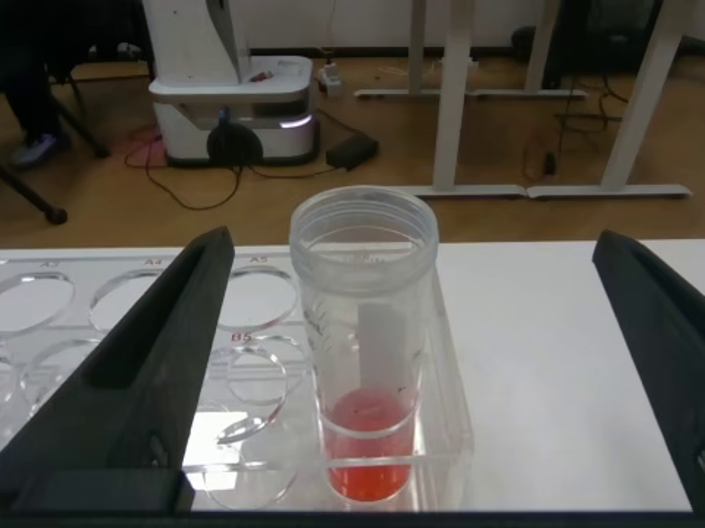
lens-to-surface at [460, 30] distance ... 1.30 metres
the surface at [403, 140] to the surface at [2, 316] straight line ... 1.89 metres
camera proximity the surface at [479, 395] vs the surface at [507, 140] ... the surface at [479, 395]
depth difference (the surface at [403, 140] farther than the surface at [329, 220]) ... 1.91 metres
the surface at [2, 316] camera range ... 0.24 metres
